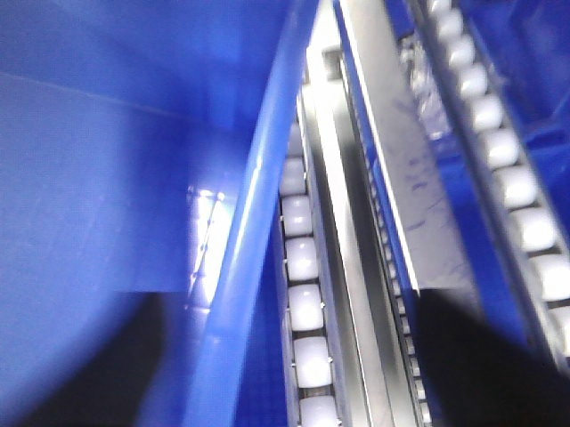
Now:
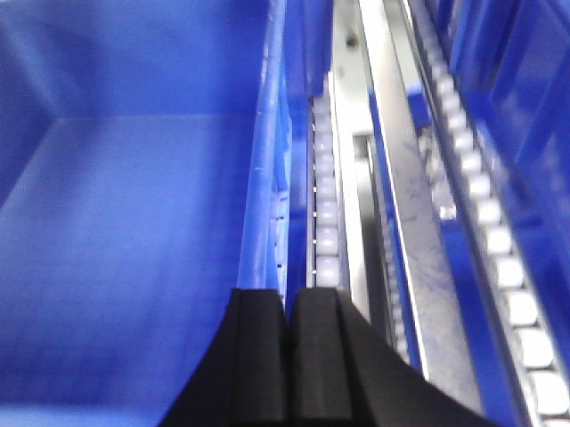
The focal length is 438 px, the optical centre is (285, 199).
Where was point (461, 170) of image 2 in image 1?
[475, 123]
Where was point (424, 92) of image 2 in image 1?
[413, 6]
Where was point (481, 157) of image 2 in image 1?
[501, 101]
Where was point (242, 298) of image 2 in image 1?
on the gripper
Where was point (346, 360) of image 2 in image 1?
on the gripper
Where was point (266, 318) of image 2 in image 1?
on the gripper
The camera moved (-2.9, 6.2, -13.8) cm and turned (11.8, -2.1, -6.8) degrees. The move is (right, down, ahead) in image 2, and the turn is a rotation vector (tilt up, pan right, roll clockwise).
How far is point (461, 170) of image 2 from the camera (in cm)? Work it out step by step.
Same point in image 1: (475, 123)
Lens distortion: small
Corrected for the turn = (475, 123) rotated by (-11.8, 2.1, 6.8) degrees = (495, 237)
Shift in y = 237 - 170 = 67 px
Pixels from centre = 237 - 199 = 38 px
Depth = (focal length * move down - pixels from centre * move ahead) / shift = (438 * 6.2 - 38 * (-13.8)) / 67 = (2715.6 - (-524.4)) / 67 = 3240 / 67 = 48.4 cm
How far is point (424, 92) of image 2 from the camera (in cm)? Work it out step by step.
Same point in image 1: (413, 6)
Lens distortion: small
Corrected for the turn = (413, 6) rotated by (-11.8, 2.1, 6.8) degrees = (438, 120)
Shift in y = 120 - 92 = 28 px
Pixels from centre = 120 - 199 = -79 px
Depth = (focal length * move down - pixels from centre * move ahead) / shift = (438 * 6.2 - (-79) * (-13.8)) / 28 = (2715.6 - 1090.2) / 28 = 1625.4 / 28 = 58.1 cm
